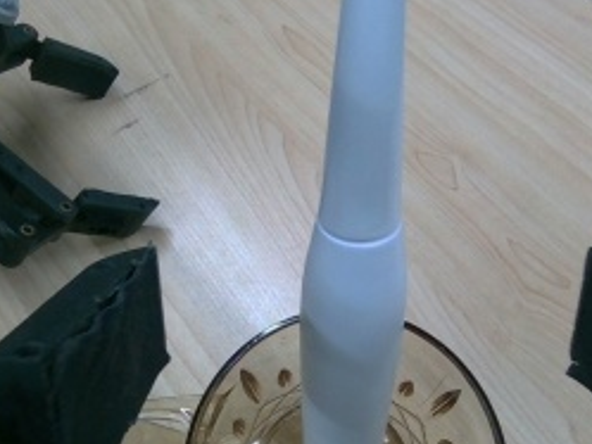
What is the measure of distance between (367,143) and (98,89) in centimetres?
26.0

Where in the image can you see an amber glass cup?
(238, 428)

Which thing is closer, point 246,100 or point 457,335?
point 457,335

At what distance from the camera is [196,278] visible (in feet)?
0.828

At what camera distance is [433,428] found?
0.162m

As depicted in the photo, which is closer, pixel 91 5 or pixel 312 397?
pixel 312 397

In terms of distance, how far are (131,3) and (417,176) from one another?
0.223 metres

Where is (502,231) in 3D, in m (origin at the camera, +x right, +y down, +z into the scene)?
(0.106, 0.005, 0.259)

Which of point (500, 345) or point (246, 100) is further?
point (246, 100)

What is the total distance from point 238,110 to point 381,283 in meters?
0.225

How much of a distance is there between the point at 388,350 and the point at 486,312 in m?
0.150

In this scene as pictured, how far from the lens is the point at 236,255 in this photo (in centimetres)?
25.8

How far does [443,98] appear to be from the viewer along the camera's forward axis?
0.303m

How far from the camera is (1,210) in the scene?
7.91 inches

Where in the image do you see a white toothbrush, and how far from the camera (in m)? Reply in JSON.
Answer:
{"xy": [353, 276], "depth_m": 0.096}

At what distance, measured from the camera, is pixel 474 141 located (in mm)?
287

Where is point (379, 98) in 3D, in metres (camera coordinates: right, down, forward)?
(0.012, -0.018, 0.077)

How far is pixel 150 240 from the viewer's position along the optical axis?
26.4 cm

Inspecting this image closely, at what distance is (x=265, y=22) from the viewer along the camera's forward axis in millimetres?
338
